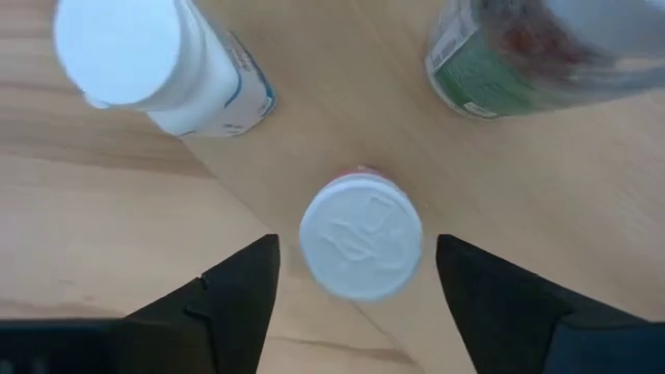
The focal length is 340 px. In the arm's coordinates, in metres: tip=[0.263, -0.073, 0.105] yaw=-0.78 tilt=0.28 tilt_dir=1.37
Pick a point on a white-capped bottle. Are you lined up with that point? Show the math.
White-capped bottle: at (361, 236)
Spot straight below the gripper: (362, 246)
Gap right in the image ≈ 0.000 m
Gap up in the image ≈ 0.004 m
Image right, in the arm's axes = (cos(yaw), sin(yaw)) = (cos(-0.78), sin(-0.78)) = (0.711, -0.703)
Image up, in the arm's axes = (-sin(yaw), cos(yaw)) = (0.703, 0.711)
Move = gap right × image right + gap up × image up = 0.000 × (0.711, -0.703) + 0.004 × (0.703, 0.711) = (0.003, 0.003) m
New position = tip + move = (0.263, -0.073) + (0.003, 0.003) = (0.266, -0.070) m
Length of the move = √(0.003² + 0.003²) = 0.004 m
Lined up (within 0.02 m)? 0.004 < 0.02, so yes
